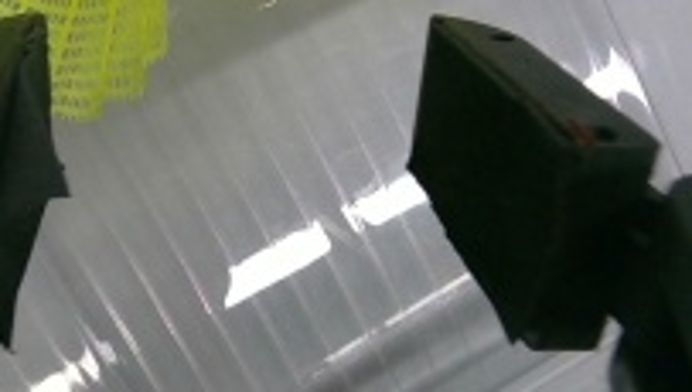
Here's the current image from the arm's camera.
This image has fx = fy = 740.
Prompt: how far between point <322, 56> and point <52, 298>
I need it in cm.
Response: 8.7

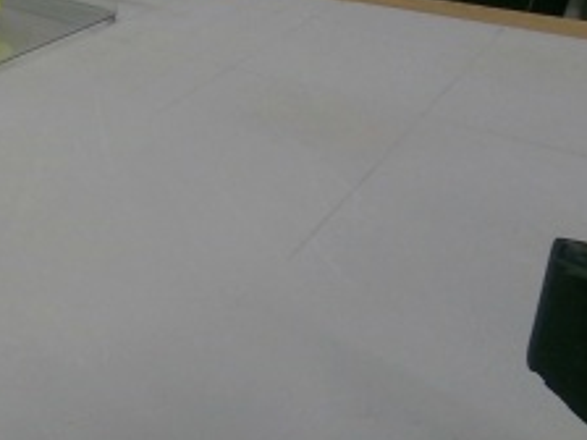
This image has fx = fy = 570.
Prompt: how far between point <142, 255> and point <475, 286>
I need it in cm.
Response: 11.9

